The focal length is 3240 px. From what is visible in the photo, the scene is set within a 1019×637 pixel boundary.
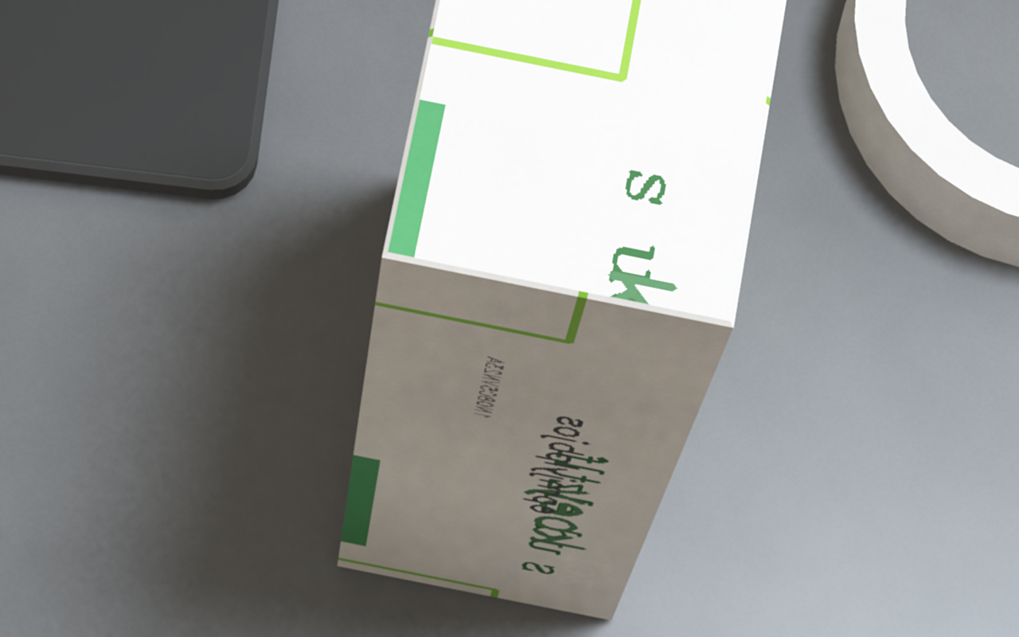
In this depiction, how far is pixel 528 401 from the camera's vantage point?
0.589 m

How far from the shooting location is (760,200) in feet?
2.422

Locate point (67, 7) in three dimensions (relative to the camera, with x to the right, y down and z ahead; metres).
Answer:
(-0.100, -0.070, 0.731)

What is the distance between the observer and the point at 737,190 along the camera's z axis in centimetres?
55.2

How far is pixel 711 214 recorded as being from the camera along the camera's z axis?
1.803 feet

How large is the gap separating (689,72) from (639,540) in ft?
0.403

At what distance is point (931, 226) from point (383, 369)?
195mm

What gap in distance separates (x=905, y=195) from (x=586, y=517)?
140 mm

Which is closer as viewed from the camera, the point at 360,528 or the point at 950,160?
the point at 360,528

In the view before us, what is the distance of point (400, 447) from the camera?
2.041ft

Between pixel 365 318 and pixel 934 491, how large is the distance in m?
0.132

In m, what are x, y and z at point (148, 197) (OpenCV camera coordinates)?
(-0.081, -0.027, 0.724)

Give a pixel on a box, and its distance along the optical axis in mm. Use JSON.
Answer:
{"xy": [555, 288], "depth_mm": 542}

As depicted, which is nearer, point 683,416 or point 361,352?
point 683,416

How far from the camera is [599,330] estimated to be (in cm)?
55.4

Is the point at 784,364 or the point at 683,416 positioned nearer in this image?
the point at 683,416

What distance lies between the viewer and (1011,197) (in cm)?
71.8

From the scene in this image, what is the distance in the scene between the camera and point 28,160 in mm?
716
